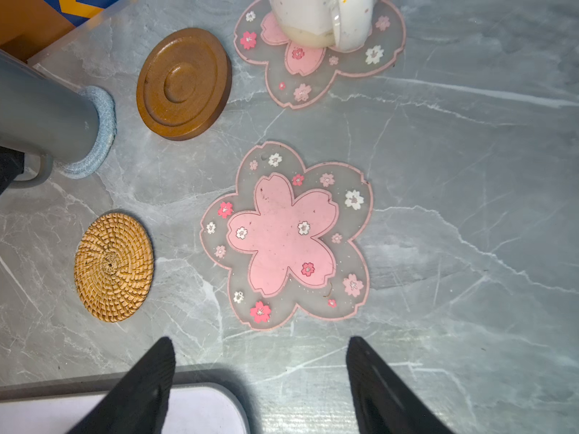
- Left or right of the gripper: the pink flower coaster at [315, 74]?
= right
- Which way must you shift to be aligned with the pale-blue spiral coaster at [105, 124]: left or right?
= left
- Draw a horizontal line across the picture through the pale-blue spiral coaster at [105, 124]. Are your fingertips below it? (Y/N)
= Y
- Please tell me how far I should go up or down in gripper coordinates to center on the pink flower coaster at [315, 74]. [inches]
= up by 3.7
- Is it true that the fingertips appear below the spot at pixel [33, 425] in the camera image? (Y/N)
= N
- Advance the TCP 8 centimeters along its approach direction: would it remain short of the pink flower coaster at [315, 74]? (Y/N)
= Y
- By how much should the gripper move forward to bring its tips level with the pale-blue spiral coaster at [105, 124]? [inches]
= 9.1
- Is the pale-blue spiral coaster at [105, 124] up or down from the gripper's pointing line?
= up
